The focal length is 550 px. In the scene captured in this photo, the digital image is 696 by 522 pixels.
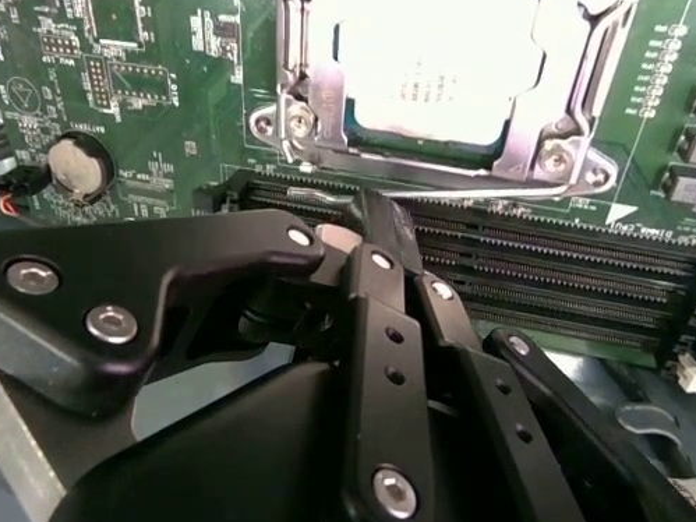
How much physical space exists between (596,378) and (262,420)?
0.457 ft

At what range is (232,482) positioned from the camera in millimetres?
66

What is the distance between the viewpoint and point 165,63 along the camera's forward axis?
0.528 ft

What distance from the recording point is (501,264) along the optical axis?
0.170 m

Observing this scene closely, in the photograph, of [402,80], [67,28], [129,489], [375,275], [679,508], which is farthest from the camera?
[67,28]

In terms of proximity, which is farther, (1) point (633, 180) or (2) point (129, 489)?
(1) point (633, 180)

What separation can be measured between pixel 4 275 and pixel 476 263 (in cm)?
13.1

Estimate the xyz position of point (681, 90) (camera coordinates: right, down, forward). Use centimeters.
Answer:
(8.1, -4.1, 13.4)

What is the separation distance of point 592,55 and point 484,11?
2.7 cm

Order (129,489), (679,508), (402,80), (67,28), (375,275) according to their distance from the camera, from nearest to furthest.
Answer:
(129,489) → (679,508) → (375,275) → (402,80) → (67,28)

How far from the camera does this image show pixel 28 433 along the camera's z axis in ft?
0.217

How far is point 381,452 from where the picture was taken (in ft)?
0.229

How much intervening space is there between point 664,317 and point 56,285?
16.1 centimetres

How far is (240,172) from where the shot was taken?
0.569 feet

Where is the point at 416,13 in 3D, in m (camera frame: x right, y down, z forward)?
(0.016, -0.059, 0.131)

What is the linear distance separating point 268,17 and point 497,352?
0.104 m

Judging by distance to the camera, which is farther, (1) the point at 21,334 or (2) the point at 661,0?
(2) the point at 661,0

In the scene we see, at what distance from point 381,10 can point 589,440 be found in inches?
4.11

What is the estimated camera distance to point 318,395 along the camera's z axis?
0.283 feet

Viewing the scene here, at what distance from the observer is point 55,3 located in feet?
0.521

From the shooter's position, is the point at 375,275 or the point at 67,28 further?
the point at 67,28

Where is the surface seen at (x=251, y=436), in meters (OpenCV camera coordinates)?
(-0.013, 0.023, 0.073)

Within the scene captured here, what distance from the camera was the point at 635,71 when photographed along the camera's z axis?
0.438 ft
